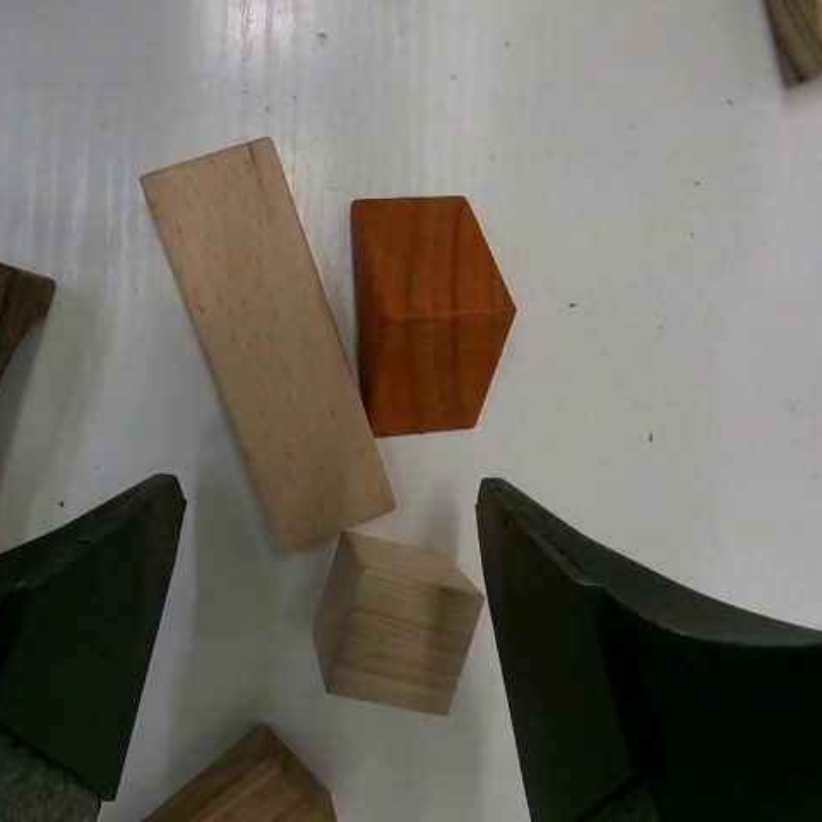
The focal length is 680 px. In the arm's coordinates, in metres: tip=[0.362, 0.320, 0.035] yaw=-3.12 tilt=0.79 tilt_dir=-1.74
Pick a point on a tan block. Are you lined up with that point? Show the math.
Tan block: pixel (399, 612)
Spot straight below the gripper: (322, 487)
Error right in the image ≈ 0.014 m
Error up in the image ≈ -0.025 m
Image right, in the arm's axes = (cos(yaw), sin(yaw)) = (cos(-3.12), sin(-3.12)) = (-1.000, -0.022)
Image up, in the arm's axes = (-sin(yaw), cos(yaw)) = (0.022, -1.000)
Move = error right * image right + error up * image up = 0.014 * (-1.000, -0.022) + (-0.025) * (0.022, -1.000) = (-0.015, 0.025) m
Target = tip + move = (0.362, 0.320) + (-0.015, 0.025) = (0.347, 0.345) m
Length of the move = sqrt((-0.015)^2 + 0.025^2) = 0.029 m
Lined up (within 0.02 m)? 0.029 >= 0.02, so no
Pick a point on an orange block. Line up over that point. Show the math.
Orange block: pixel (434, 303)
Spot straight below the gripper: (322, 487)
Error right in the image ≈ 0.021 m
Error up in the image ≈ 0.041 m
Image right, in the arm's axes = (cos(yaw), sin(yaw)) = (cos(-3.12), sin(-3.12)) = (-1.000, -0.022)
Image up, in the arm's axes = (-sin(yaw), cos(yaw)) = (0.022, -1.000)
Move = error right * image right + error up * image up = 0.021 * (-1.000, -0.022) + 0.041 * (0.022, -1.000) = (-0.020, -0.041) m
Target = tip + move = (0.362, 0.320) + (-0.020, -0.041) = (0.342, 0.279) m
Length of the move = sqrt((-0.020)^2 + (-0.041)^2) = 0.046 m
Lined up before the move (within 0.02 m)? 0.046 >= 0.02, so no
